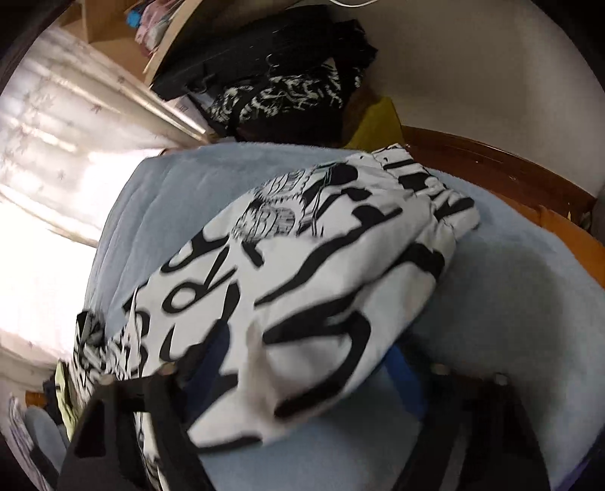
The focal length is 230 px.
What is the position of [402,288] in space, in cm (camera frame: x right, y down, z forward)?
(4.2, 1.2, 9.1)

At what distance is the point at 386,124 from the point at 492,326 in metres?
0.690

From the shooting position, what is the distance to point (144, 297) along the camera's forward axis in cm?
20.8

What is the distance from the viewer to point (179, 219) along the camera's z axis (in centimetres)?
28.0

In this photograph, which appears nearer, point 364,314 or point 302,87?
point 364,314

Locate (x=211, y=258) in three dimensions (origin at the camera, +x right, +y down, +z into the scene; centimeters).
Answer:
(-7.7, -0.1, 18.1)

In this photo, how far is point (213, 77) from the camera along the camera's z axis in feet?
1.515

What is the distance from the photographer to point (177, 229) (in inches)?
10.75

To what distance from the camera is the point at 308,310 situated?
94 millimetres

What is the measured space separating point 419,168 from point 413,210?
0.147 ft

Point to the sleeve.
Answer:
(303, 256)

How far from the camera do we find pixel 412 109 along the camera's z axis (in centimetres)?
51.6

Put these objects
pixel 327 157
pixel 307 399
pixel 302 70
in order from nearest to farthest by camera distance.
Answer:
pixel 307 399
pixel 327 157
pixel 302 70

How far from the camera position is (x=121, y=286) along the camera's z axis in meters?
0.380

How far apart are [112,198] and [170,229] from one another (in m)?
1.009

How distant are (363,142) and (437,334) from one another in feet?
1.915

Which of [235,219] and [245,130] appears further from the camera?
[245,130]

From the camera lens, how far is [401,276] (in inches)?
3.65
